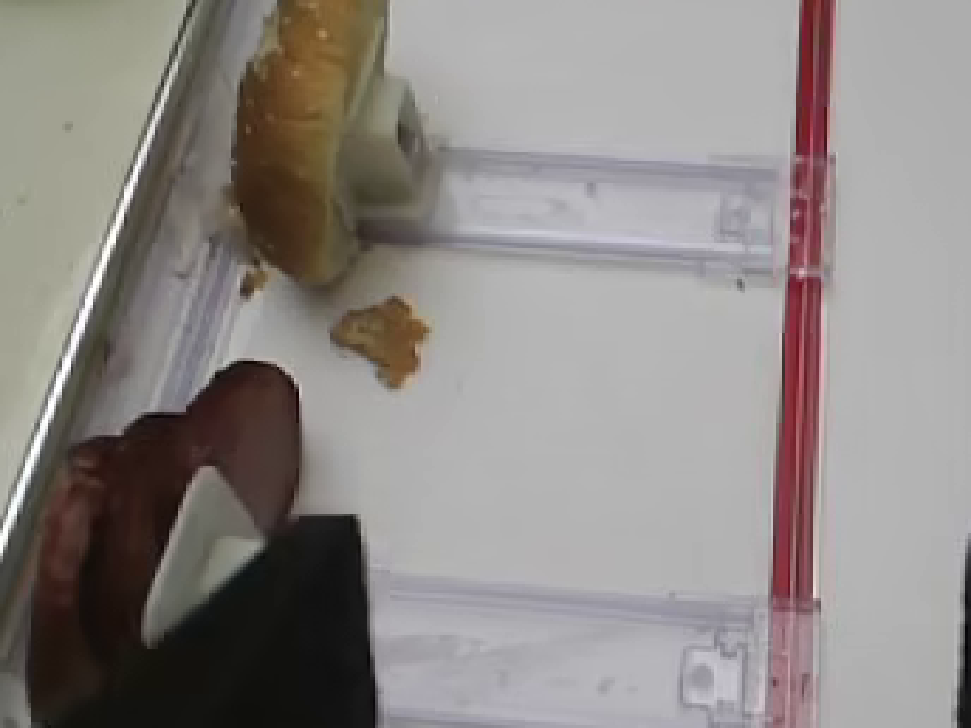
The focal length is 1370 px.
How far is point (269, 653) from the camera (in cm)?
9.3
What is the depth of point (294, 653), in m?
0.098
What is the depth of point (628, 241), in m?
0.391
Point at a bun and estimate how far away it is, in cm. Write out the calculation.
Location: (311, 69)
Edge pixels: (238, 98), (353, 114)
Span in the image = sqrt((353 - 238)^2 + (114 - 98)^2) = 116 px
Real span ≈ 2.9 cm
Distance from the camera = focal length * real span / span in the image = 1370 * 2.9 / 116 = 34.2 cm
